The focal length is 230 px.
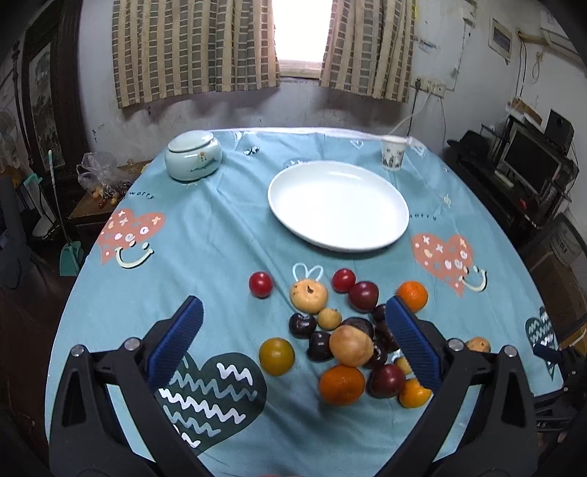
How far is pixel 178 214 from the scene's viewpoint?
374 mm

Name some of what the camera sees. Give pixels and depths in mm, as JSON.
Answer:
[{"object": "lidded jar", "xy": [193, 156], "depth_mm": 418}, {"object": "paper cup", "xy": [393, 155], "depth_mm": 506}, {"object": "white plate", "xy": [338, 206], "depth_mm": 413}]

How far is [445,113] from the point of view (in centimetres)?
100.5

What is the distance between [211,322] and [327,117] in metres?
1.14

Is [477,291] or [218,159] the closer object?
[477,291]

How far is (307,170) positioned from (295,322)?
322 mm

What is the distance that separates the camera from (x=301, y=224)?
369mm

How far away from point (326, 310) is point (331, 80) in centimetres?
99.3

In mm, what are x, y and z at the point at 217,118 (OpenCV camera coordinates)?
(-404, -602, 1037)

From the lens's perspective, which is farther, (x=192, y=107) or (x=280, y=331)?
(x=192, y=107)

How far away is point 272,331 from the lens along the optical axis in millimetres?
246

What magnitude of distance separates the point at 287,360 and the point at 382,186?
1.235ft

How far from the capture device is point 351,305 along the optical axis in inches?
10.40

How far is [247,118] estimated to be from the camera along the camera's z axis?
3.475 feet

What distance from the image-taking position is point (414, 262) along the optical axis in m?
0.33

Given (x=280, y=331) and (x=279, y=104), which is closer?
(x=280, y=331)

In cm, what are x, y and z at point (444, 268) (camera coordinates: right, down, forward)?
(25.5, 6.1, 31.8)

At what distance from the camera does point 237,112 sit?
1.03 meters
